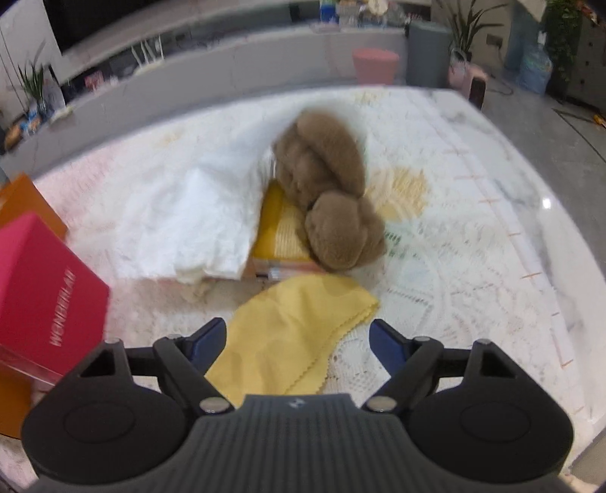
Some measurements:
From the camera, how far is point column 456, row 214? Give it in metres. Point column 456, row 214 sits 0.248 metres from the camera.
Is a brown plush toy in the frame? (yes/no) Yes.
